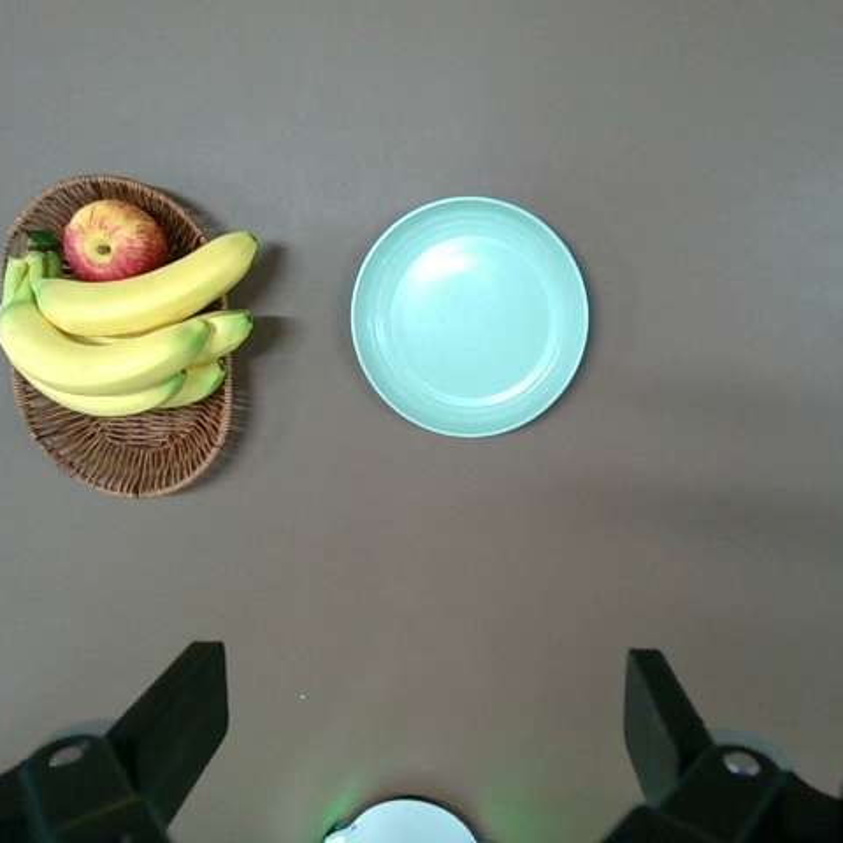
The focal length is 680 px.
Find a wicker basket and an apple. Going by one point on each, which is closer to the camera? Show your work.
Wicker basket: pixel (139, 453), depth ≈ 63.4 cm
Apple: pixel (113, 241), depth ≈ 53.1 cm
Depths: 53.1 < 63.4
Closer to the camera: apple
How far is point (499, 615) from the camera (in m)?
0.650
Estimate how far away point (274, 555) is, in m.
0.658
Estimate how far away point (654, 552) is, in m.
0.623
